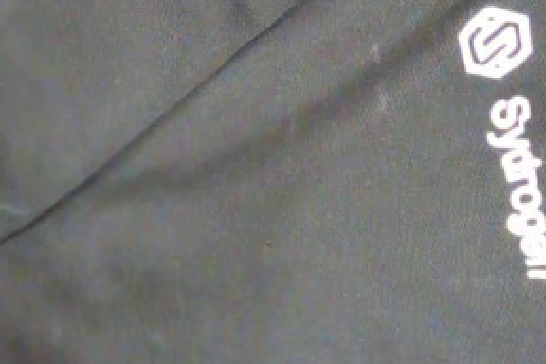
<question>Checking: how far is the small white logo seen at column 495, row 36 from my camera right now?
A: 9 centimetres
B: 19 centimetres</question>
<answer>B</answer>
<question>1 centimetre of clearance, enough for the small white logo seen at column 495, row 36?
A: Yes
B: No</question>
<answer>B</answer>
